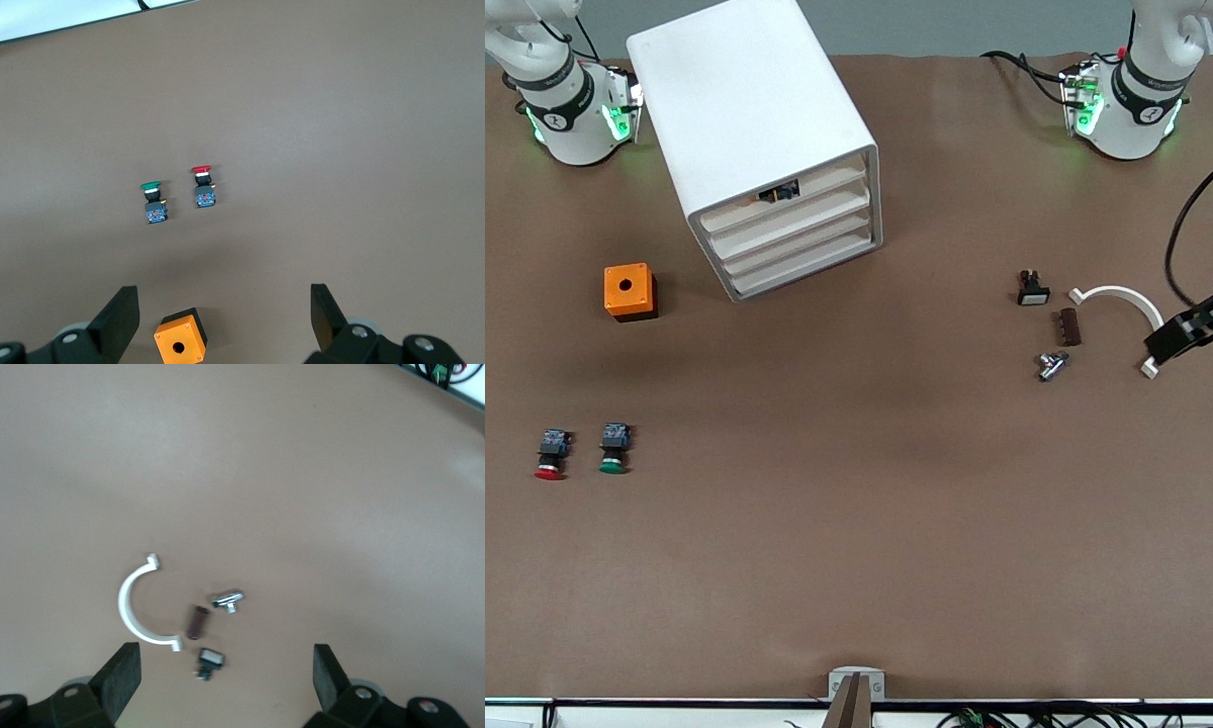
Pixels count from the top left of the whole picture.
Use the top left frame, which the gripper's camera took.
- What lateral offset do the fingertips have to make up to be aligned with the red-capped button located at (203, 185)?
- Should be 6.4 cm left.
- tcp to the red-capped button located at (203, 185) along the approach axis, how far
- It's 40.5 cm.
